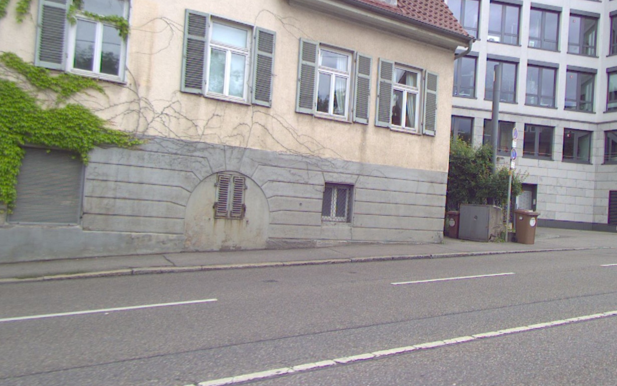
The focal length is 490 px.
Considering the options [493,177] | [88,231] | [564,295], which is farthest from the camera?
[493,177]

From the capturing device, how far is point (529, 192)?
30.1 m

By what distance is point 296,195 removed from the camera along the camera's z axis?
12.5m

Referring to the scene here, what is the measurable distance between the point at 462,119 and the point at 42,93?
26.7 m

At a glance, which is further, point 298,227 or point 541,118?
point 541,118

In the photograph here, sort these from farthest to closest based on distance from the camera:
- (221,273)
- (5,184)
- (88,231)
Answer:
(88,231), (5,184), (221,273)

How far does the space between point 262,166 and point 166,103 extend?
259cm

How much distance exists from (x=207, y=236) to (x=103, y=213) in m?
2.23

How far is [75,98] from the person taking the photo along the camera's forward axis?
33.3ft

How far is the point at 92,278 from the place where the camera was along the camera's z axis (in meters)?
8.35

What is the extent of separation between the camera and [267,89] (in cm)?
1204

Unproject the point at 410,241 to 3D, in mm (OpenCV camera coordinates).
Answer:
(2945, 1336, 14026)

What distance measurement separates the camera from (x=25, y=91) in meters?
9.74

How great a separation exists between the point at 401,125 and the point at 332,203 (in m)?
3.09

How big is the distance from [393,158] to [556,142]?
67.8 feet

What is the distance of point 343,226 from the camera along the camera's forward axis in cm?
1323

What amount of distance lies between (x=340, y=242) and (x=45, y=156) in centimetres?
702

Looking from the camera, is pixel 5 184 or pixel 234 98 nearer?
pixel 5 184

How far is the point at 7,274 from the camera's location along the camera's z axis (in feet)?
27.6

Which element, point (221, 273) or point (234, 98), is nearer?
point (221, 273)

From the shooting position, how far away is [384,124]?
13.7m

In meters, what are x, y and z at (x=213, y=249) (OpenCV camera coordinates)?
(-2.17, 1.24, 11.44)

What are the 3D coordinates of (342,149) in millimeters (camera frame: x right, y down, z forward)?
(920, -1120, 13122)
